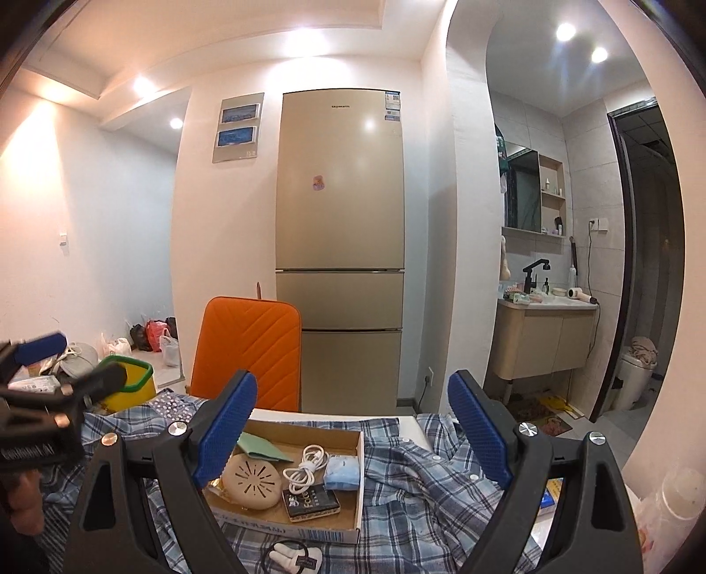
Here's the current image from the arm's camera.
Measured from the camera, point (511,188) is 142.3 cm away.
The image puts point (456,258) at a depth of 112.8 cm.
Point (455,384) sits 10.5 cm from the camera.
